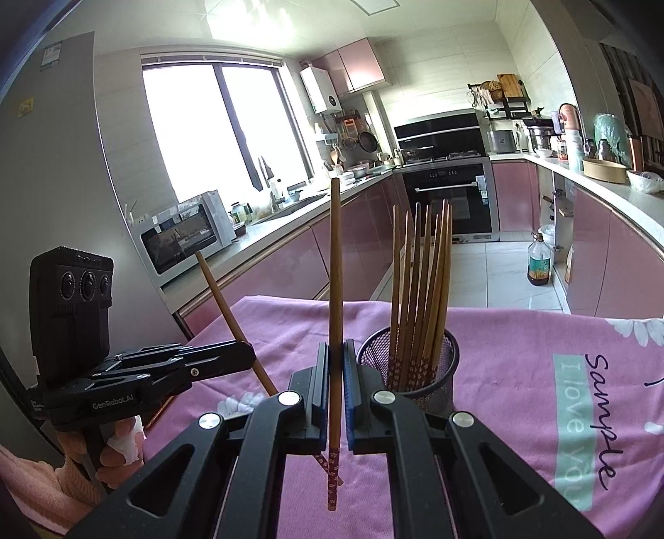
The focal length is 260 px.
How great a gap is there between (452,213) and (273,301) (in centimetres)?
196.7

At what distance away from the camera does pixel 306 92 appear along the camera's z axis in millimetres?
1872

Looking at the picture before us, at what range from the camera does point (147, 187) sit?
0.924 metres

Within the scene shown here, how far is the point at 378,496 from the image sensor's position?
0.168 m

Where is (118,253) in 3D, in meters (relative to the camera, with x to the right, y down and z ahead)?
(-0.463, -0.072, 0.401)

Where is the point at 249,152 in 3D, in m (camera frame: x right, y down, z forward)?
(-0.586, -0.944, 1.555)

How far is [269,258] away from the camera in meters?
0.931

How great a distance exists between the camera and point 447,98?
178.7cm

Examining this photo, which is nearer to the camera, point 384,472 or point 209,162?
point 384,472

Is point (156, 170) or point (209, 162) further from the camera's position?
point (209, 162)

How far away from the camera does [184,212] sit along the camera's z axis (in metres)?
0.780

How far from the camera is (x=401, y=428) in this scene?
0.063 m

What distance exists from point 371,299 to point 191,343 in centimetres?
131.7

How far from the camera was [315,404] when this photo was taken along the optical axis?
7.8 centimetres

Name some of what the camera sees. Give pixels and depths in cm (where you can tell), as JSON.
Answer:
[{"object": "cup", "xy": [443, 401], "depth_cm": 17.8}, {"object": "chopstick", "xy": [335, 290]}]

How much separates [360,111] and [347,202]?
160.9 centimetres

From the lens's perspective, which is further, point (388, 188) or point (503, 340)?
point (388, 188)

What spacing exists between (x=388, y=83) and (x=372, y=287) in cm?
203.3
